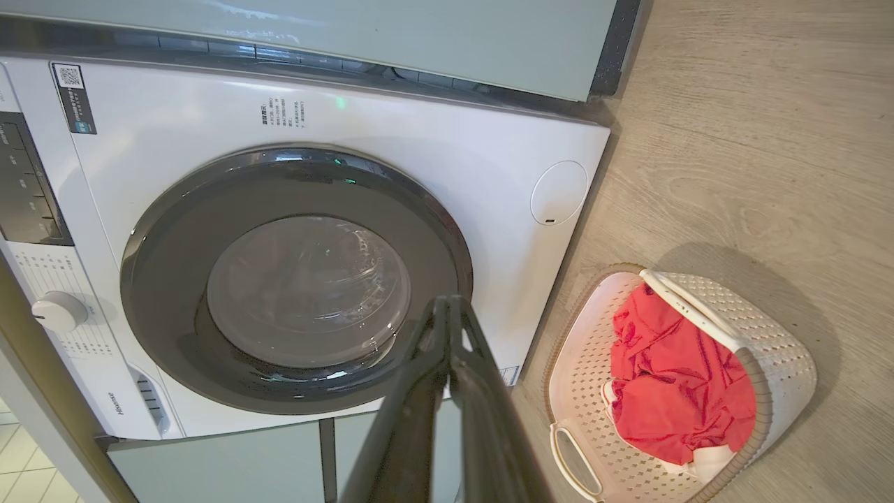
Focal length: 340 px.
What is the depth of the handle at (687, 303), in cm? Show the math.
True span ~ 10.7 cm
Edges: (644, 270), (742, 345)
Span in the image = sqrt((742 - 644)**2 + (345 - 270)**2) = 123 px
Distance from the camera = focal length * true span / span in the image = 340 * 10.7 / 123 = 29.6 cm
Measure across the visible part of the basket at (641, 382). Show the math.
True span ~ 24.0 cm
Edges: (567, 333), (754, 458)
Span in the image = sqrt((754 - 567)**2 + (458 - 333)**2) = 225 px
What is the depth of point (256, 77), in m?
0.385
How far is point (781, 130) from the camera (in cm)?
36.2
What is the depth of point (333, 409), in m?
0.625
